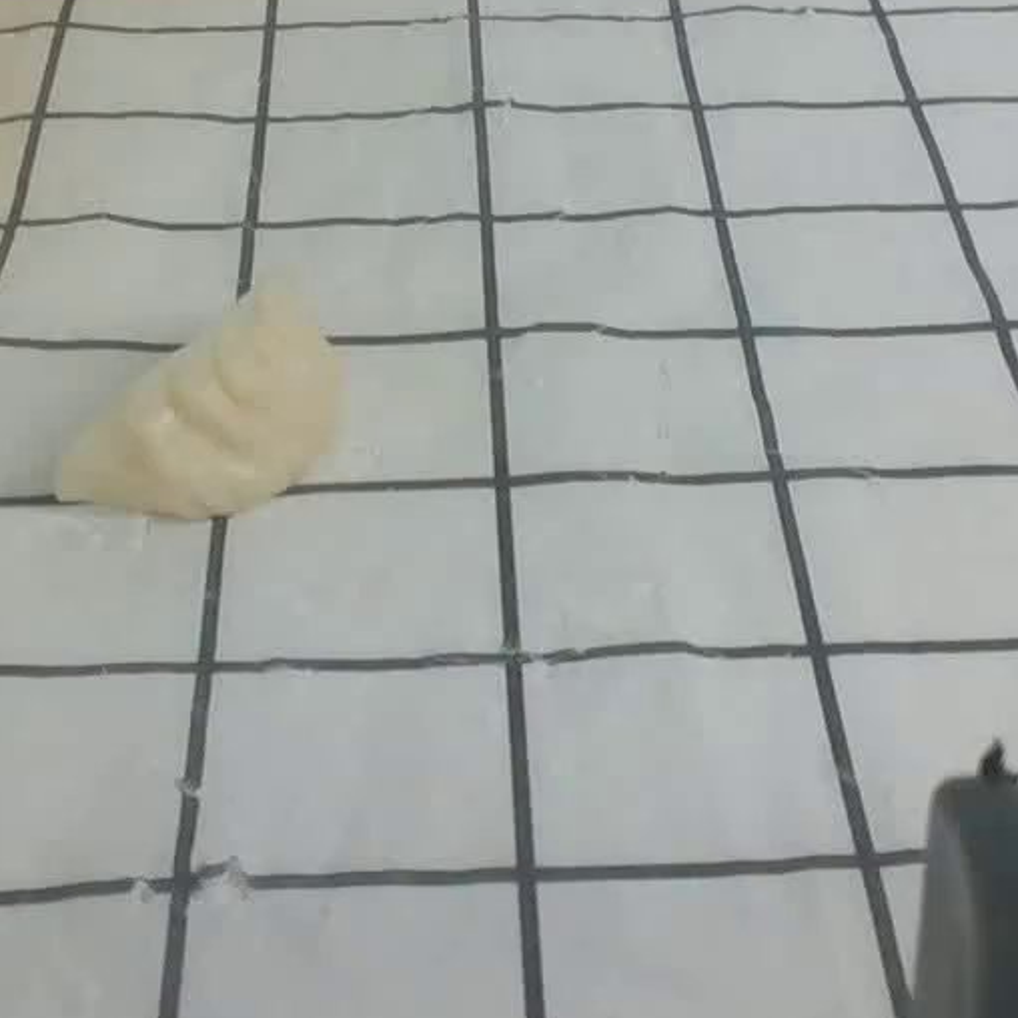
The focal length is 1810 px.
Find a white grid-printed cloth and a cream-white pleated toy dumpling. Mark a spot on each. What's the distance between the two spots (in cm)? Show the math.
White grid-printed cloth: pixel (968, 165), depth ≈ 36.7 cm
Cream-white pleated toy dumpling: pixel (219, 425), depth ≈ 29.6 cm
Difference in the image plane ≈ 15.1 cm
Depth difference = 36.7 − 29.6 = 7.1 cm
Straight-line distance = √(difference in the image plane² + depth difference²) = √(15.1² + 7.1²) = 16.7 cm
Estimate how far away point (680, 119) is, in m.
0.384
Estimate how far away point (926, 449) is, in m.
0.307
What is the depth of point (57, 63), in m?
0.408
